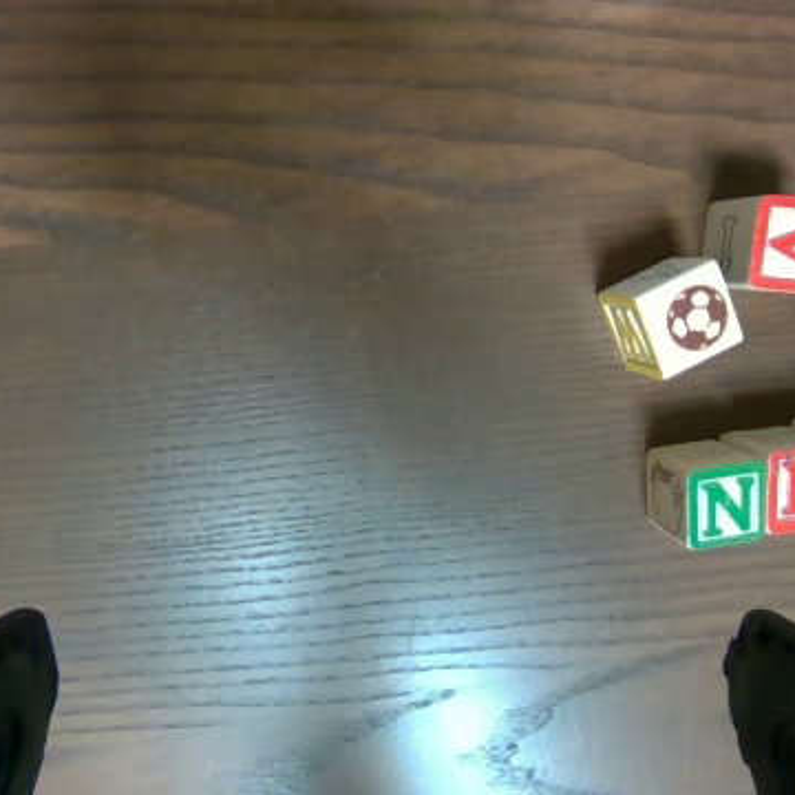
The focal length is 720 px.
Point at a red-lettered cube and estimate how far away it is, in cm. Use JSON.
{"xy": [769, 232], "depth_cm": 23.0}
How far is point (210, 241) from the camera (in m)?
0.238
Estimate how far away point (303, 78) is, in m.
0.233
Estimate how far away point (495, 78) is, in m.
0.241
